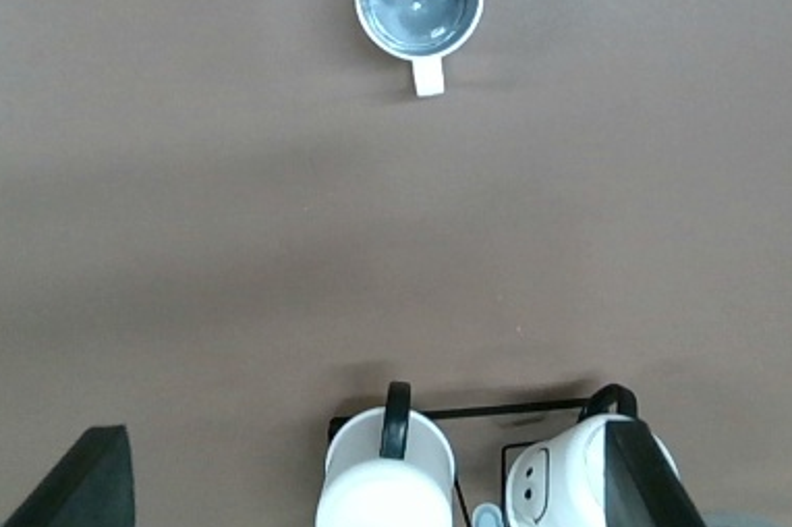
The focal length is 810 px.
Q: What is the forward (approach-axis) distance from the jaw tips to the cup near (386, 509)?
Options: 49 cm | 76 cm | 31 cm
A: 31 cm
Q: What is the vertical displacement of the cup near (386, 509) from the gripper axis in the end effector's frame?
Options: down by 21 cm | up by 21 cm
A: down by 21 cm
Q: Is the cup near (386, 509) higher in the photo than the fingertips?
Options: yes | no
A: no
